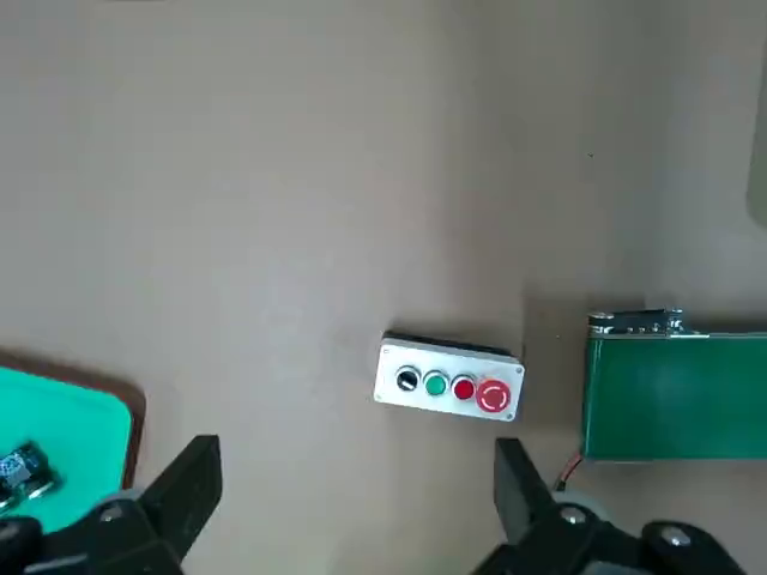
Q: how much to nudge the hand left or right for the box @ <447, 383>
Round it. Tell me briefly.
A: 3 inches to the right, roughly.
Q: How much does the wrist need to advance for the fingertips to be even with the box @ <447, 383>? Round it. Tell me briefly.
A: Estimated 15 inches.
